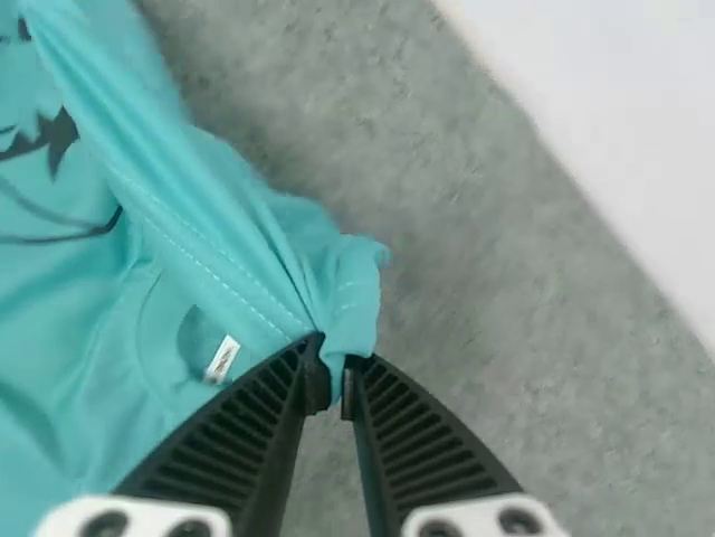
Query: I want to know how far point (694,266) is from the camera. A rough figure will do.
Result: 383 mm.
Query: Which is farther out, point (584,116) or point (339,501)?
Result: Point (584,116).
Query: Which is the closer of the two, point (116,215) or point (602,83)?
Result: Point (116,215).
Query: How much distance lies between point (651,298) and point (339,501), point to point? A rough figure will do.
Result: 294 mm.
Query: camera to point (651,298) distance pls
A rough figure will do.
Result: 408 mm.
